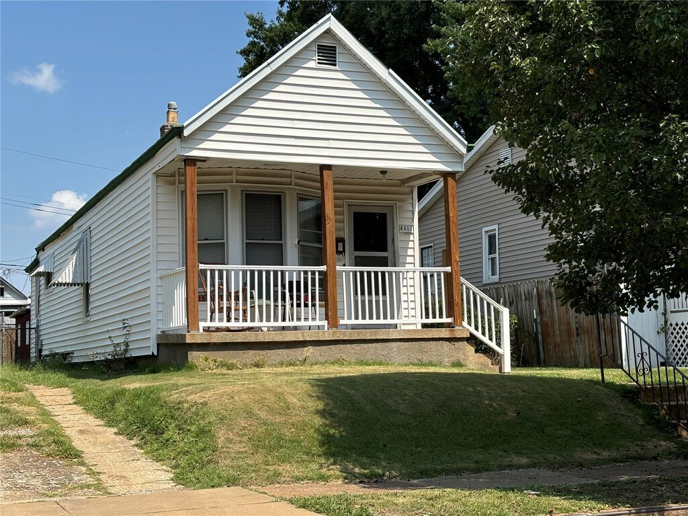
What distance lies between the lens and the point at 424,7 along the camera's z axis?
33.8 metres

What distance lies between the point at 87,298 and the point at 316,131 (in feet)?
28.8

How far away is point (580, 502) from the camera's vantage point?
295 inches

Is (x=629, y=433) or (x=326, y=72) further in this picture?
(x=326, y=72)

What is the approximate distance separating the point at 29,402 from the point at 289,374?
380 cm

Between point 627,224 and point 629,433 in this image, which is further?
point 629,433

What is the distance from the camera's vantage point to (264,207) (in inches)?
642

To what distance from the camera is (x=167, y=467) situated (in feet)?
29.7

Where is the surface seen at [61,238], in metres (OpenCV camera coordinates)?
(-8.35, -0.59, 24.34)

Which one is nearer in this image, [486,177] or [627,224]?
[627,224]

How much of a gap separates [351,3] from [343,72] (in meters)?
20.6

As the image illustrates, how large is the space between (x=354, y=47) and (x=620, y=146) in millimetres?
8435

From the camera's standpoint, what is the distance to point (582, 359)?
18422 mm

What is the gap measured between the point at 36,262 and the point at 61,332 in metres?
5.54

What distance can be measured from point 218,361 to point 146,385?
184 cm

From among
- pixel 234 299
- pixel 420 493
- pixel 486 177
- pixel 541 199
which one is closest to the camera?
pixel 420 493

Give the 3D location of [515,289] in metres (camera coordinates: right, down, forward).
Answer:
(4.34, 0.79, 20.83)

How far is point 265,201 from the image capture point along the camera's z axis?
1633 centimetres

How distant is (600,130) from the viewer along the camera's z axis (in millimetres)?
8250

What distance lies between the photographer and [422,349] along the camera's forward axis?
15297 mm

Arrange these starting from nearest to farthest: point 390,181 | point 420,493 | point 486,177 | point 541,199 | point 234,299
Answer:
point 420,493 < point 541,199 < point 234,299 < point 390,181 < point 486,177

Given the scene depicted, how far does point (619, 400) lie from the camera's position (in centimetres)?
1204

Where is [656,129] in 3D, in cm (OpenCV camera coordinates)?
(329, -136, 868)
